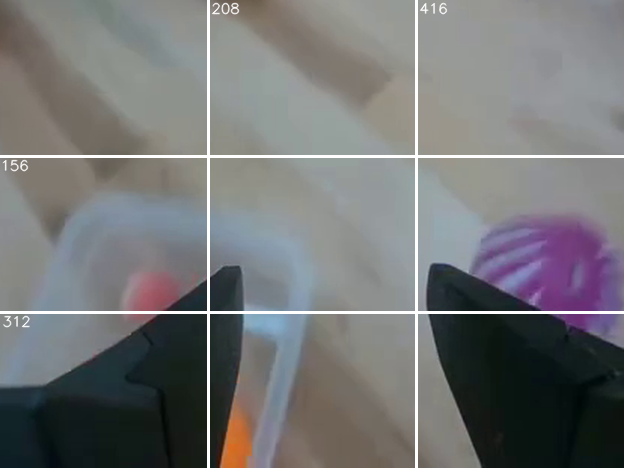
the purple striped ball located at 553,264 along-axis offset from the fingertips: 6 cm.
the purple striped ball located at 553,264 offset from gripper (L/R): 8 cm right.
